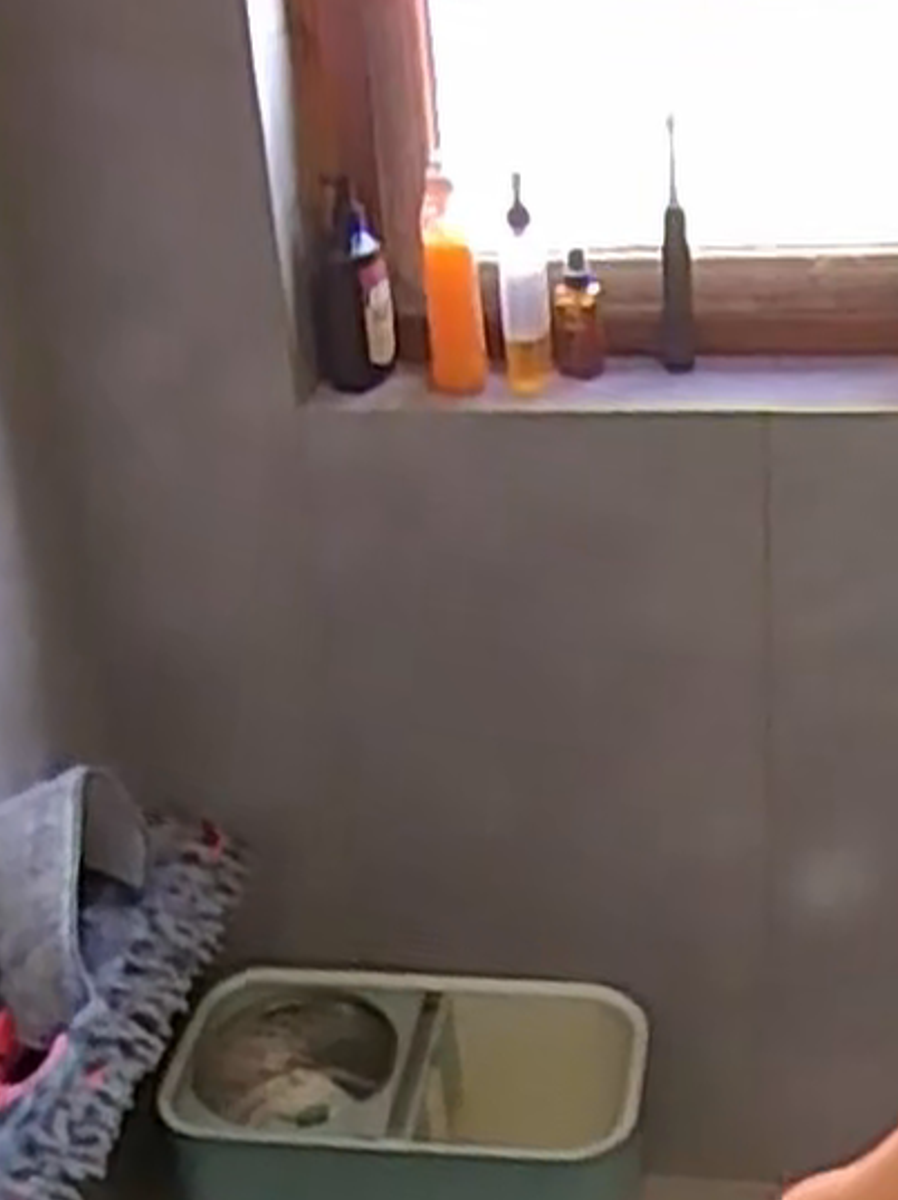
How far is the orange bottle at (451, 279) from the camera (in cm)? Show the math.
Edges: (437, 165), (451, 395)
Physical size: about 20.6 cm
Size in pixels = sqrt((451 - 437)^2 + (395 - 165)^2) = 230 px
Focal length: about 1760 px
Distance = focal length * physical size / size in pixels = 1760 * 20.6 / 230 = 157.6 cm
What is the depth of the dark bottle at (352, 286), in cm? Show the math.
Edges: (345, 179), (354, 393)
Physical size: about 19.8 cm
Size in pixels = sqrt((354 - 345)^2 + (393 - 179)^2) = 214 px
Distance = focal length * physical size / size in pixels = 1760 * 19.8 / 214 = 162.8 cm
